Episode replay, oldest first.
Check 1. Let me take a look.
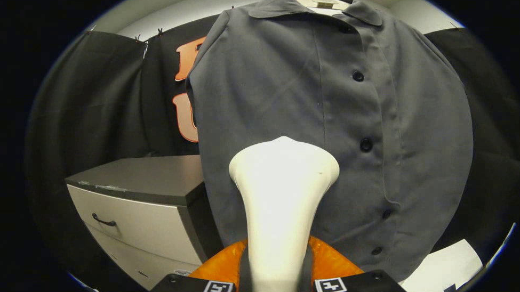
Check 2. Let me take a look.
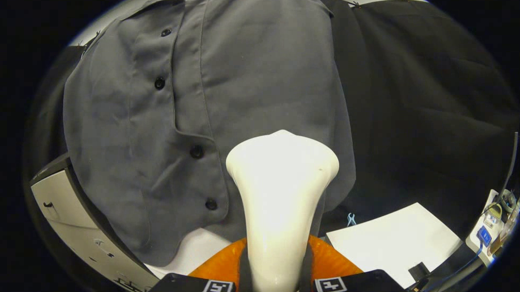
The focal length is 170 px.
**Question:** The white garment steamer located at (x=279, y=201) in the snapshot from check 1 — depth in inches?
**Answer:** 4.3in

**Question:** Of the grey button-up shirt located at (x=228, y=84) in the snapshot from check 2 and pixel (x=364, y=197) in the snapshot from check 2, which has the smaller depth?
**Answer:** the grey button-up shirt located at (x=228, y=84) in the snapshot from check 2

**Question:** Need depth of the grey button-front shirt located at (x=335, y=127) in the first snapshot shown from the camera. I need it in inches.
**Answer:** 7.3in

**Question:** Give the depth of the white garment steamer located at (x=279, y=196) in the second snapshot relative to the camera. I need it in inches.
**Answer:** 4.4in

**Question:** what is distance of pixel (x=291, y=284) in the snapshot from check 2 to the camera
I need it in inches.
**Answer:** 2.8in

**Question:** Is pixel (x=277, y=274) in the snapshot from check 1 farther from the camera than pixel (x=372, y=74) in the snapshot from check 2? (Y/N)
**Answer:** N

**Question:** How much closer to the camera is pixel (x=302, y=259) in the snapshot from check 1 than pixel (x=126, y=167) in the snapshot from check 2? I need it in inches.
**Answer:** 3.7in

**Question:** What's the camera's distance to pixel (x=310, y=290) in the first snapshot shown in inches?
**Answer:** 1.9in

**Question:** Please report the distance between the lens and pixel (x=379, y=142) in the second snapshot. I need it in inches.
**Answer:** 33.4in

